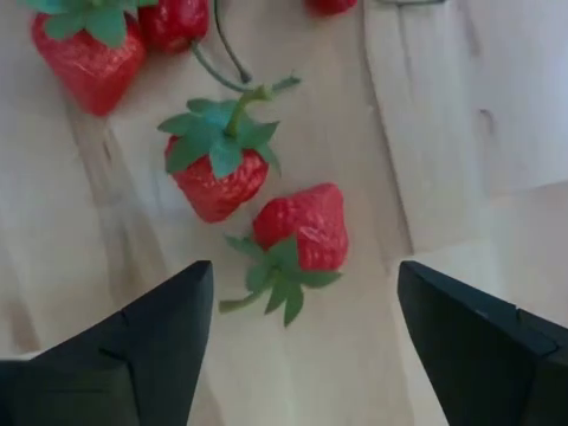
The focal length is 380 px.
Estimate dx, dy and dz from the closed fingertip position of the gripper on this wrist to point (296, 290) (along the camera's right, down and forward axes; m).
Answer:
(-0.006, 0.006, 0.010)

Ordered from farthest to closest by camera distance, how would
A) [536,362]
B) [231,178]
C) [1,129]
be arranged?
[1,129]
[231,178]
[536,362]

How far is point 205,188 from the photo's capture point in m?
0.11

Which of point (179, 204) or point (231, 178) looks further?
point (179, 204)

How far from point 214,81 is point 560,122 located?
0.13m

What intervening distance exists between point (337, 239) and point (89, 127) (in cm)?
9.5

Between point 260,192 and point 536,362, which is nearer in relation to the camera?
point 536,362

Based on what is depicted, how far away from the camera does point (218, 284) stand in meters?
0.14

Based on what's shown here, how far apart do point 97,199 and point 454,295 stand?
0.12 m

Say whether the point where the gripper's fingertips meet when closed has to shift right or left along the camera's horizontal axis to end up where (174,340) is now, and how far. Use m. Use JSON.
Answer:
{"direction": "left", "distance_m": 0.030}

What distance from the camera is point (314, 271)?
0.377ft

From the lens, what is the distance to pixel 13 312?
0.14 meters

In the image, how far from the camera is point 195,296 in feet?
0.27

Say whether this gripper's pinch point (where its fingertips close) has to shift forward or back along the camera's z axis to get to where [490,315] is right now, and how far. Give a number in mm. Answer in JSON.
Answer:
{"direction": "back", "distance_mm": 34}

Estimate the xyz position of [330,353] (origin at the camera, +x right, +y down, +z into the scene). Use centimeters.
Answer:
(1.8, 5.4, 14.8)

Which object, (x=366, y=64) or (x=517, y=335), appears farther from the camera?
(x=366, y=64)

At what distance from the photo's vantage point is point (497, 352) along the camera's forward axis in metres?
0.07

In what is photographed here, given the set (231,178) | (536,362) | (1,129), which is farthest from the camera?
(1,129)

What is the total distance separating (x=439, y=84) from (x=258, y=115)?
0.07 metres

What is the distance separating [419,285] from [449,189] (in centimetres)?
6.0

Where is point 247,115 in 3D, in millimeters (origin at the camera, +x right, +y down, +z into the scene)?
(-12, -32, 127)

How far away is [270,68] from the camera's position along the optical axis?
137mm

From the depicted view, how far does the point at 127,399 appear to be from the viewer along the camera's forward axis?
5.3 cm

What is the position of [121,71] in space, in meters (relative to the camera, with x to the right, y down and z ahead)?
(-0.049, -0.042, 0.114)

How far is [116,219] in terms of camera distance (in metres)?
0.14

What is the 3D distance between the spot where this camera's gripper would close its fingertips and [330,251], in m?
0.01
